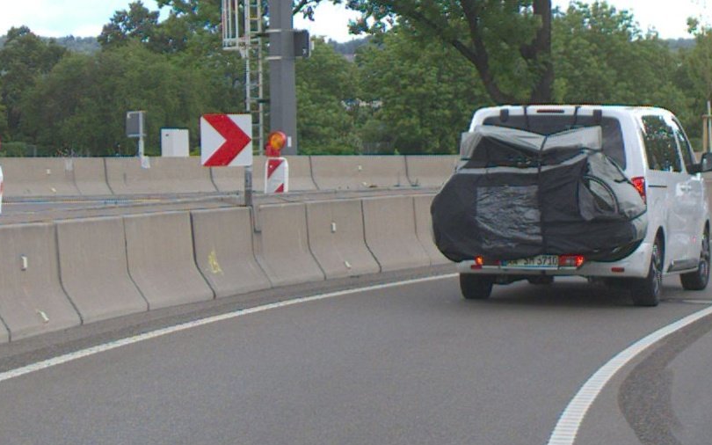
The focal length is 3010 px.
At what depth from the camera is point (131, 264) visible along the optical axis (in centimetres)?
2456

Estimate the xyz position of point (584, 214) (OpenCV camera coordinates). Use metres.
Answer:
(1.98, -0.07, 26.31)

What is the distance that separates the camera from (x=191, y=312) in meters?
25.1

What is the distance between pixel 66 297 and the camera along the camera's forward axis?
22596 millimetres

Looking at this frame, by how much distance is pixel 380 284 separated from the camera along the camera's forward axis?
99.4 ft

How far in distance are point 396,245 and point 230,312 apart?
7924 mm

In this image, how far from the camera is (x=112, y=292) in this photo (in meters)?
23.8

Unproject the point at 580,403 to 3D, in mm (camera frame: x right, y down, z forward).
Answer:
(1352, 1080, 18332)

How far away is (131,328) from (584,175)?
4.91m

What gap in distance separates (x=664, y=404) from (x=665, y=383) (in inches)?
57.9

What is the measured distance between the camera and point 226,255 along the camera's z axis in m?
27.4

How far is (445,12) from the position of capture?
3117 inches

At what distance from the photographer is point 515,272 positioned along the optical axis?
1047 inches

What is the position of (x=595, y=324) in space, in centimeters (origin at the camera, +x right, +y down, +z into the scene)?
(204, 86, 2593)

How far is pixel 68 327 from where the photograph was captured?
22.2 m
